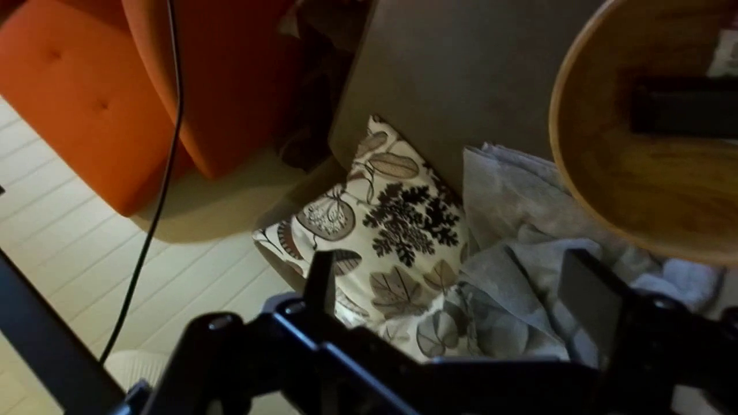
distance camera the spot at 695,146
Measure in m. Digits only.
0.438
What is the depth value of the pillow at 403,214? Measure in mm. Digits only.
782
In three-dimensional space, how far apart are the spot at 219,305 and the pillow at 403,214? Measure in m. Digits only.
0.691
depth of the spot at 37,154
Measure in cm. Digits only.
117.3
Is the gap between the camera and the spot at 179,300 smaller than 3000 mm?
Yes.
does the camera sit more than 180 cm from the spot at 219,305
No.
